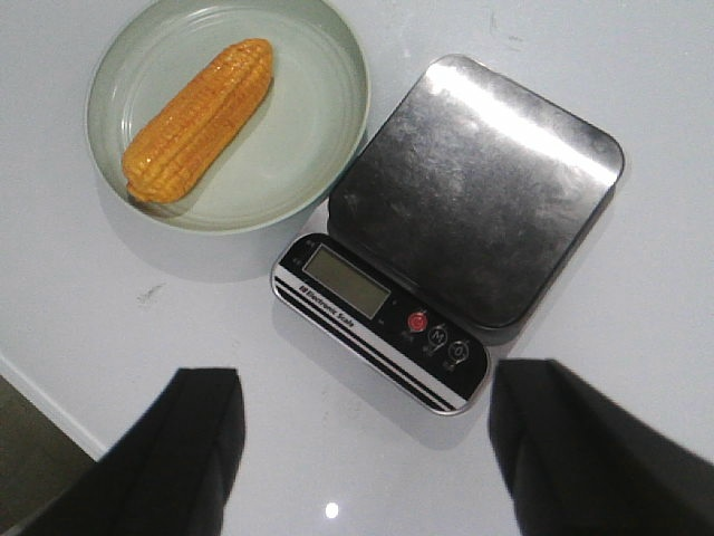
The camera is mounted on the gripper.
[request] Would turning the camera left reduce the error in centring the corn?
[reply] yes
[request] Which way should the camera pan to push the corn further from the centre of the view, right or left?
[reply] right
